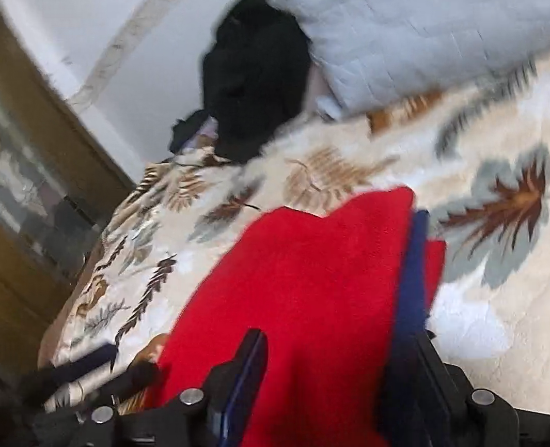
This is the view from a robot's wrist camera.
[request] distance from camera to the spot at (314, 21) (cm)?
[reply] I'd say 44.6 cm.
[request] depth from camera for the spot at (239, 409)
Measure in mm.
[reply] It's roughly 79 mm from the lens.
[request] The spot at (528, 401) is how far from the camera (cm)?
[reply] The camera is 10.6 cm from the spot at (528, 401).
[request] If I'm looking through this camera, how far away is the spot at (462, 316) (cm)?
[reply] The depth is 17.2 cm.
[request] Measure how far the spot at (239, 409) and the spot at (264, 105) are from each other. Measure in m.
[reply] approx 0.605 m
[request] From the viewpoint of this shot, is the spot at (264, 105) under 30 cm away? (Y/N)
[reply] N.
